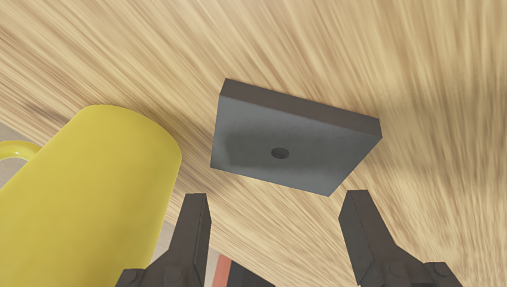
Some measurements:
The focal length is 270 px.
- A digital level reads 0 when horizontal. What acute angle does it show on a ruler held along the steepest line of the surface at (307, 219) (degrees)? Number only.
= 0
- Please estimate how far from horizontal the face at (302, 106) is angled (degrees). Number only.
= 90
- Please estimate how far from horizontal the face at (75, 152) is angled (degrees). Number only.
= 85
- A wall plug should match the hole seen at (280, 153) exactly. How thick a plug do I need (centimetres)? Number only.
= 1
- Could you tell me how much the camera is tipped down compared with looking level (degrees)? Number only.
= 39
